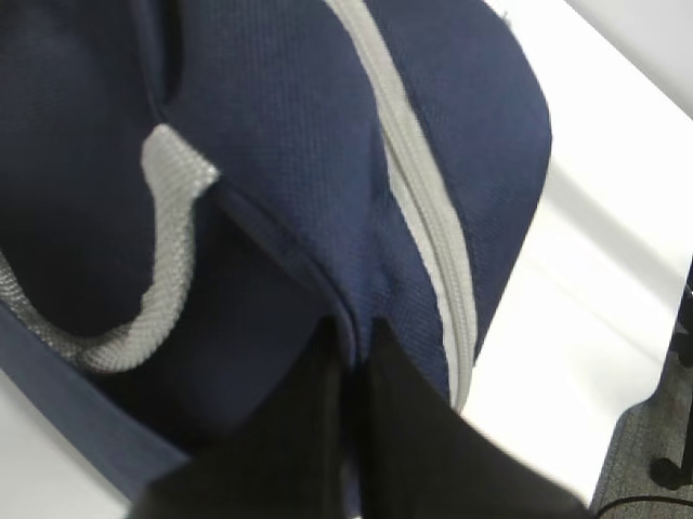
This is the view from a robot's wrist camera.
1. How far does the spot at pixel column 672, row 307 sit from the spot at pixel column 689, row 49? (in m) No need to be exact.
0.35m.
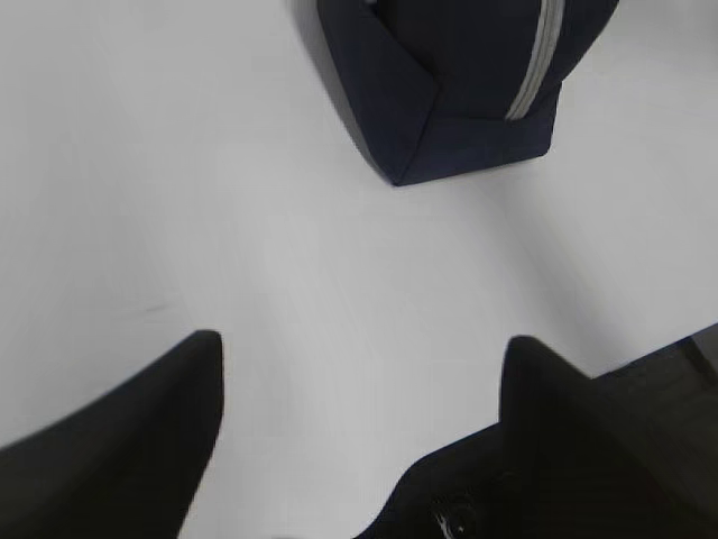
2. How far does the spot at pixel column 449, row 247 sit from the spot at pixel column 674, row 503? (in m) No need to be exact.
0.38m.
